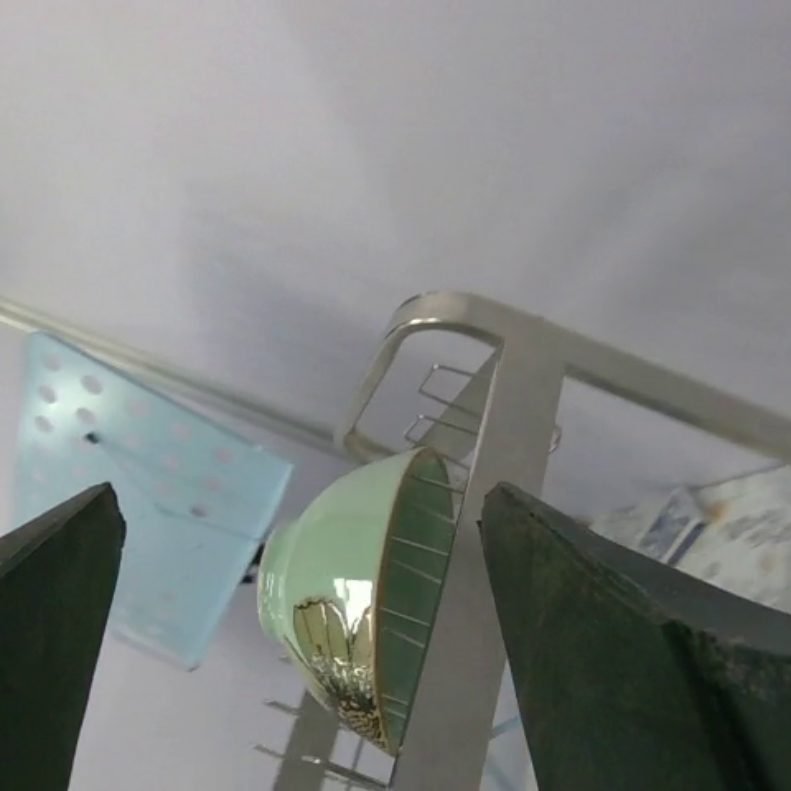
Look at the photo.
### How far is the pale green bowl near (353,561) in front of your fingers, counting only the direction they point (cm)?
3.4 cm

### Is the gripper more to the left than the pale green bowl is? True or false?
True

